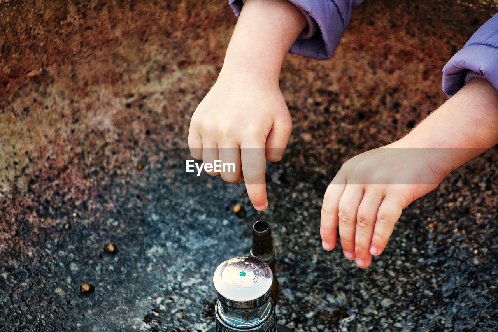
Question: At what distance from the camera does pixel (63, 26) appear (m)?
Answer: 0.654 meters or so.

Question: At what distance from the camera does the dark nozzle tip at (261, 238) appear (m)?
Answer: 0.586 meters or so.

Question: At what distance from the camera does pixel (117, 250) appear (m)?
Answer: 0.658 meters or so.

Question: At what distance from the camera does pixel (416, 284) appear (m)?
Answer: 0.628 meters or so.

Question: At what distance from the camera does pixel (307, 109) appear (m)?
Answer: 0.759 meters or so.

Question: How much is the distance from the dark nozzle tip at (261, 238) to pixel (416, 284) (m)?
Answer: About 0.154 meters, straight-line.

